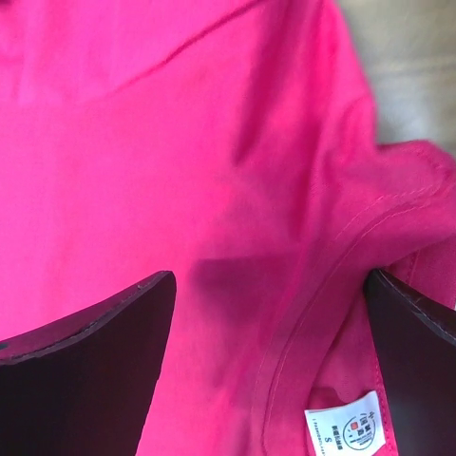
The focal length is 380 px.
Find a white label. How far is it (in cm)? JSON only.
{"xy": [347, 429], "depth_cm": 14.8}
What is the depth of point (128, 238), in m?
0.167
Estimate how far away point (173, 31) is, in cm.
14.6
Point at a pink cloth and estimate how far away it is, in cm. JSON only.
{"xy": [192, 138], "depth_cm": 15.2}
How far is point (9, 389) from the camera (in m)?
0.060
